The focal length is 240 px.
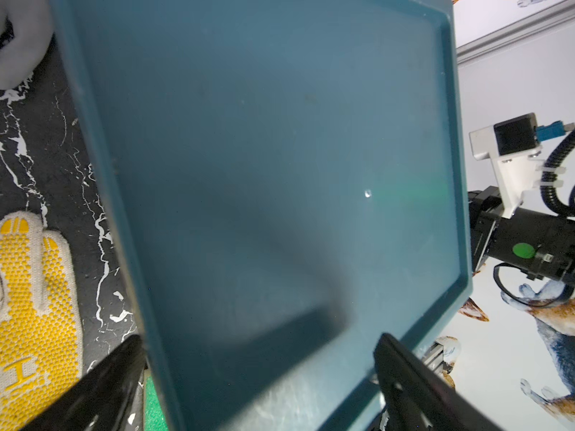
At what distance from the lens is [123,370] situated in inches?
2.82

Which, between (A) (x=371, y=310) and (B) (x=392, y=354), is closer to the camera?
(B) (x=392, y=354)

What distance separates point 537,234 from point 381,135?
238 mm

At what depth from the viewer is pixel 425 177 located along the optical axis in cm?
15.1

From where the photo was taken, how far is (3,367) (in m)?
0.171

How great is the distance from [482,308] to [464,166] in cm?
67.2

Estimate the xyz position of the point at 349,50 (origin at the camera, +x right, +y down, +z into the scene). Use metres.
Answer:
(0.027, -0.069, 0.109)

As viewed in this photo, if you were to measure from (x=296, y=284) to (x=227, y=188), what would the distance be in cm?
4.7

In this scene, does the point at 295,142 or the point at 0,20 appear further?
the point at 0,20

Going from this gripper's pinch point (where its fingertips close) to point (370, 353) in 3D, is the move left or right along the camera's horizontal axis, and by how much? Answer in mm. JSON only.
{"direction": "right", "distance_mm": 51}

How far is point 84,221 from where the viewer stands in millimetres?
210

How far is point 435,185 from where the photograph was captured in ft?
0.518

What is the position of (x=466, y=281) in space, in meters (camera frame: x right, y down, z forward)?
(0.118, 0.041, 0.176)

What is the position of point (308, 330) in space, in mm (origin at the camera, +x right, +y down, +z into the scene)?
(8, 45, 104)

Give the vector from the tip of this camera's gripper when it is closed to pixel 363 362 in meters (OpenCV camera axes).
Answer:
(0.047, 0.019, 0.028)

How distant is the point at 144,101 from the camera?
0.202ft

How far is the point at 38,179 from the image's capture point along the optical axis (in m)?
0.188

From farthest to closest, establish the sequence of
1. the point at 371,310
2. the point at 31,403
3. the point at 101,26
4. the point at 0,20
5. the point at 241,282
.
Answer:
the point at 31,403, the point at 0,20, the point at 371,310, the point at 241,282, the point at 101,26

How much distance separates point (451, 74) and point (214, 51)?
0.151 m

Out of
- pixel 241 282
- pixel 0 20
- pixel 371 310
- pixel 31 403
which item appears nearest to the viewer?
pixel 241 282

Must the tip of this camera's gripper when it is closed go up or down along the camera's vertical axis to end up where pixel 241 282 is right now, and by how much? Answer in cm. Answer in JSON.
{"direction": "up", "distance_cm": 2.6}

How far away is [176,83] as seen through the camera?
0.067m

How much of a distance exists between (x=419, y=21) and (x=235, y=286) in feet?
0.540

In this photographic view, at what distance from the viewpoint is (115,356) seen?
7.4cm

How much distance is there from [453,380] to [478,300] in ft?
0.761

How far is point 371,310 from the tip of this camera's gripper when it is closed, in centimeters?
5.9

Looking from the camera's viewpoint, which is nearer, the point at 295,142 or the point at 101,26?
the point at 101,26
